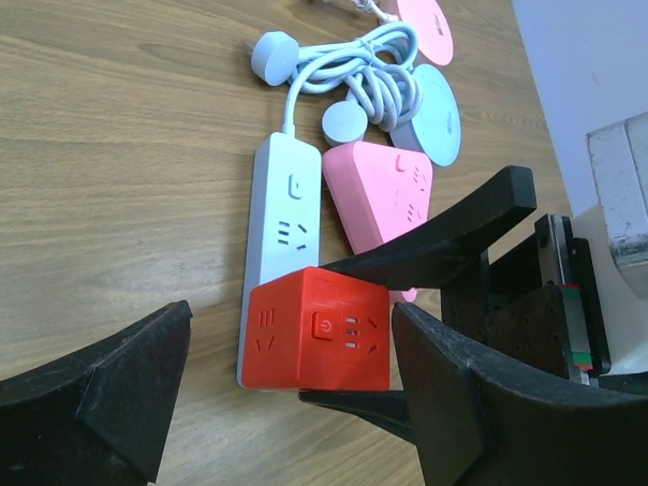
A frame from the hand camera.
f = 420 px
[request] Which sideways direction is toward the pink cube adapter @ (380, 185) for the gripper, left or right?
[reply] Right.
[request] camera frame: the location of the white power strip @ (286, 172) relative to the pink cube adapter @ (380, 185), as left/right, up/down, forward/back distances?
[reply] Left: 7.0 cm, then up: 0.2 cm, then back: 3.4 cm.
